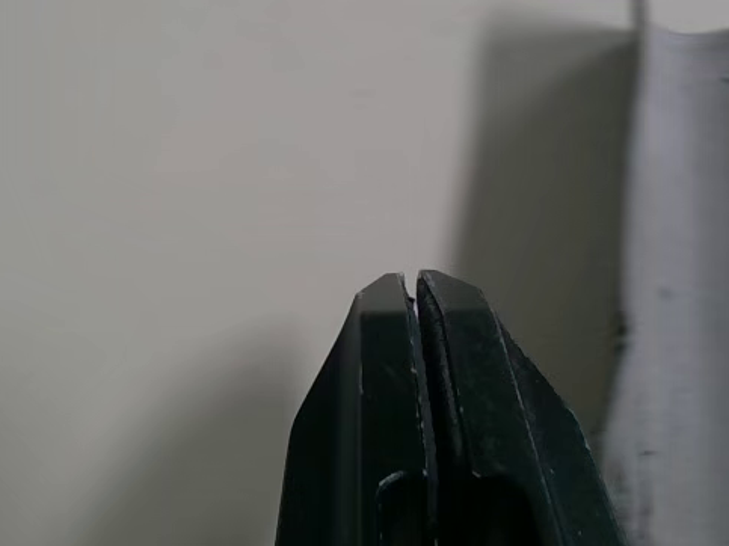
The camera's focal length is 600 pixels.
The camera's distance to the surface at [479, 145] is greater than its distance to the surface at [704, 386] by 3.5 centimetres.
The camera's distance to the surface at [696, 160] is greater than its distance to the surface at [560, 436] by 8.7 centimetres.
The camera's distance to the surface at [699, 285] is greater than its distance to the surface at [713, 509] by 2.4 centimetres.
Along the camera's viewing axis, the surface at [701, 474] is 11.2 centimetres out.
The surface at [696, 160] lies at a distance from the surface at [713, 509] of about 8.5 centimetres.
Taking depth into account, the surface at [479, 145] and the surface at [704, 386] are 7.6 centimetres apart.
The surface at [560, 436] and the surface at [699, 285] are 8.8 centimetres apart.
